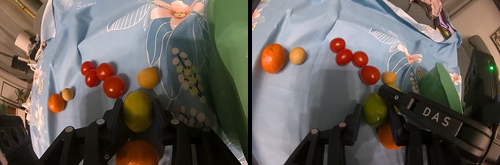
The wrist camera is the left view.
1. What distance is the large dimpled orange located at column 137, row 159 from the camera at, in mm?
It's about 74 mm away.
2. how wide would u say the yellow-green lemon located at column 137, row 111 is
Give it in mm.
29 mm, roughly.
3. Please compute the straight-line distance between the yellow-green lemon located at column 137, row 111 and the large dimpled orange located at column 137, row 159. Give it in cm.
4.7 cm or so.
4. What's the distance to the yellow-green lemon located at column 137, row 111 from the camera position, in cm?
Roughly 9.9 cm.
